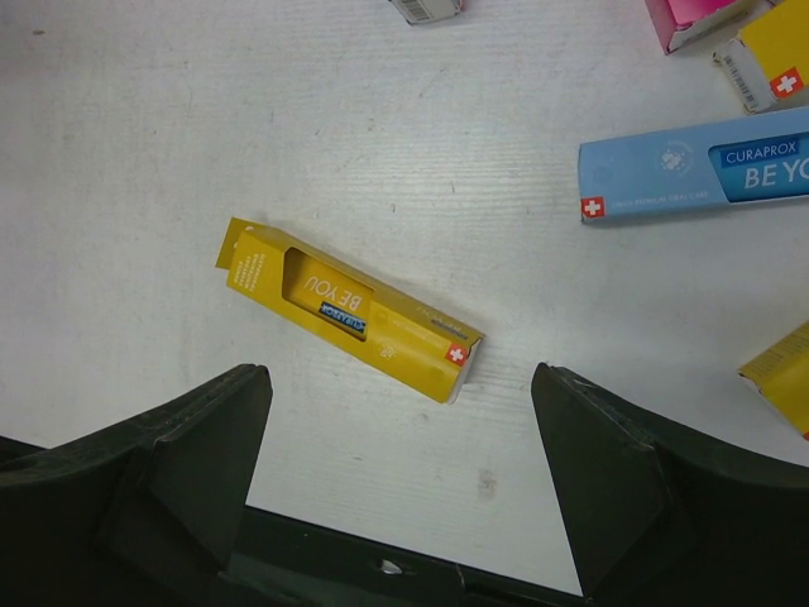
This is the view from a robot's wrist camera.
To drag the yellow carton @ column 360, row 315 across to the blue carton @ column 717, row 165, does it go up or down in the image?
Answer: up
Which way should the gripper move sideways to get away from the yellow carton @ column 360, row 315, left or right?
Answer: right
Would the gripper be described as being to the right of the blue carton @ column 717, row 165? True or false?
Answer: false
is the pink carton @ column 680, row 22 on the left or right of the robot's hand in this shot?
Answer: right
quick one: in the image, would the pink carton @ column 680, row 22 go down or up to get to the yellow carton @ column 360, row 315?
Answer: down
